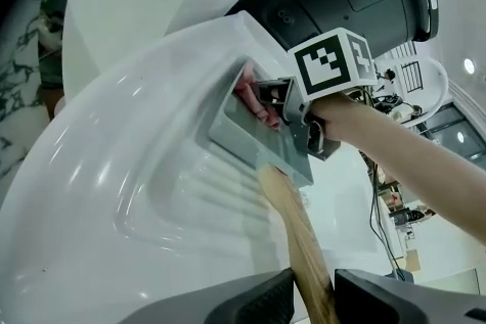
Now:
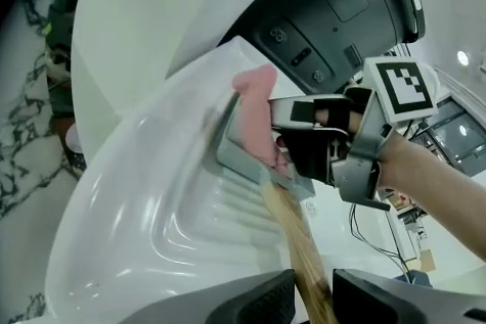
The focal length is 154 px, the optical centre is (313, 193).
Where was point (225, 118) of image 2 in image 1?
[221, 90]
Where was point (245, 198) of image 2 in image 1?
[237, 182]
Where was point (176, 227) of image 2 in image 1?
[152, 211]
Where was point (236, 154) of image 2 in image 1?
[232, 132]
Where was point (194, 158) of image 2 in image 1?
[177, 128]
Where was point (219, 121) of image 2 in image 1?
[214, 92]
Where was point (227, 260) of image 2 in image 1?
[214, 253]
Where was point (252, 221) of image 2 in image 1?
[244, 208]
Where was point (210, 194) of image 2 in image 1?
[197, 174]
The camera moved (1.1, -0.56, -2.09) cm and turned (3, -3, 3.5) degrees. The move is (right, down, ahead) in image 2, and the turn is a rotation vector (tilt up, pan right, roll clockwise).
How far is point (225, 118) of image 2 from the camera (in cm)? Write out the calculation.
Match in image 1: (221, 90)
Lens distortion: too large to triangulate
Depth ≈ 17.5 cm
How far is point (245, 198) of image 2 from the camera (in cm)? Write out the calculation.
Match in image 1: (237, 182)
Lens distortion: small
With the camera's turn undone = (237, 182) rotated by (-3, 3, -3.5) degrees = (247, 195)
Parallax in y = 195 - 198 = -3 px, too small to triangulate
Depth ≈ 17.2 cm
